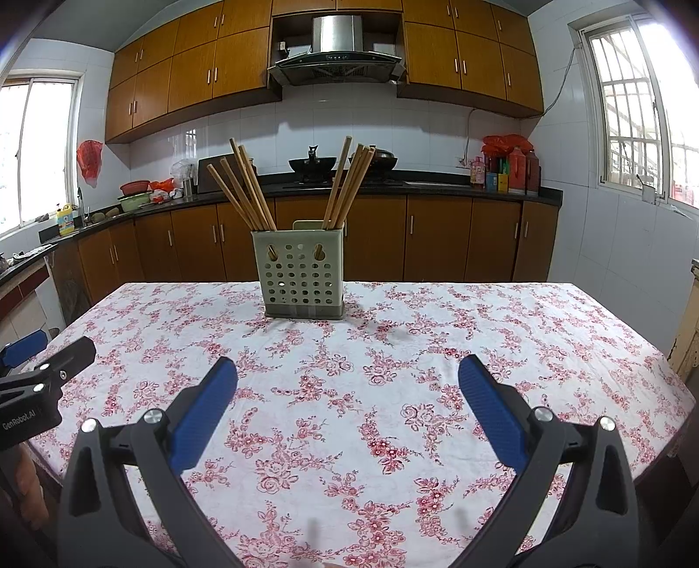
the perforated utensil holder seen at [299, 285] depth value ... 403 millimeters
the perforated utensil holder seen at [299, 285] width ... 131 millimeters
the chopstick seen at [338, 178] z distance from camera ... 308 millimeters
